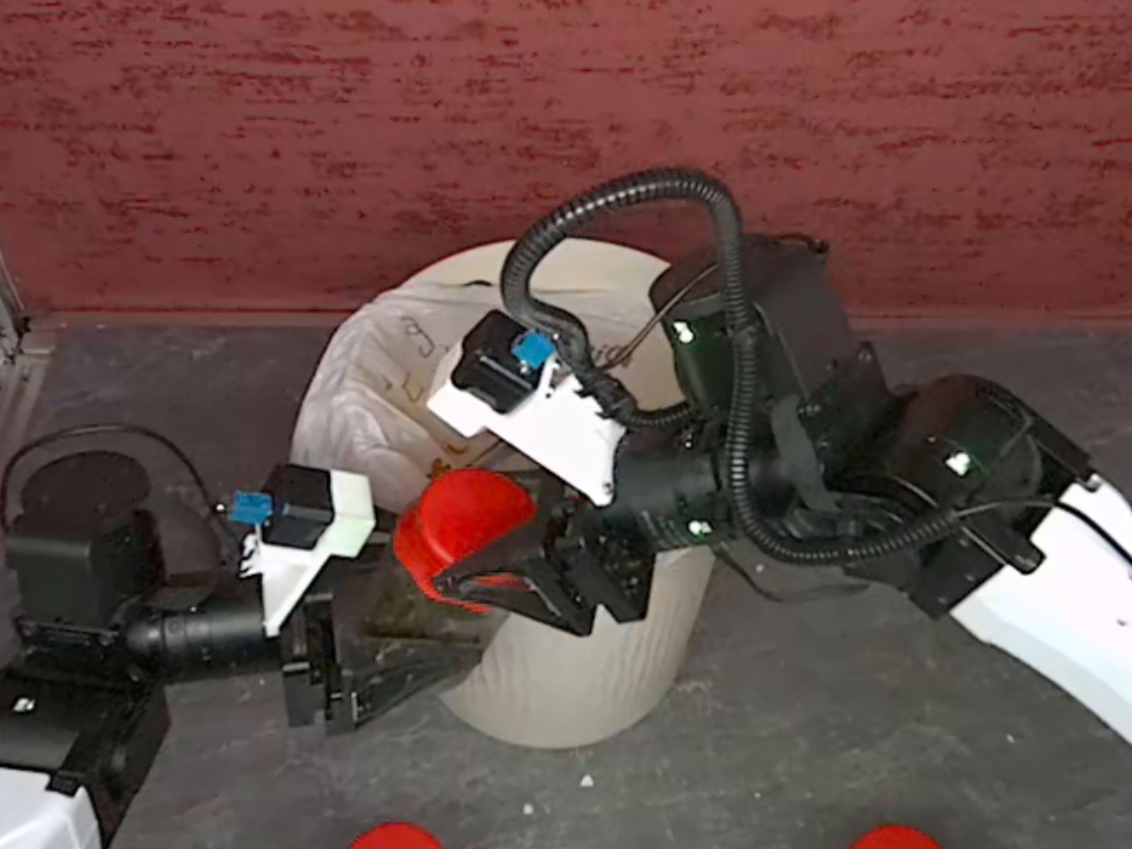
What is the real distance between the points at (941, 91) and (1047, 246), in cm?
22.2
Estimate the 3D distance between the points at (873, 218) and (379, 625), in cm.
69.8
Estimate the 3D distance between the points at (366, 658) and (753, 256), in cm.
27.7
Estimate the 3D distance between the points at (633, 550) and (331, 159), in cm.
66.3
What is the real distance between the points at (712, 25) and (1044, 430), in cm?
62.8
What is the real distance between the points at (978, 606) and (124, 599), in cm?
38.6
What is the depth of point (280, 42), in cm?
102.5
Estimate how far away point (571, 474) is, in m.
0.549
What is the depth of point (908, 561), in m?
0.461
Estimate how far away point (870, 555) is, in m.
0.461
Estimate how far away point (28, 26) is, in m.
1.026
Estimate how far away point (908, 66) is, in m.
1.042
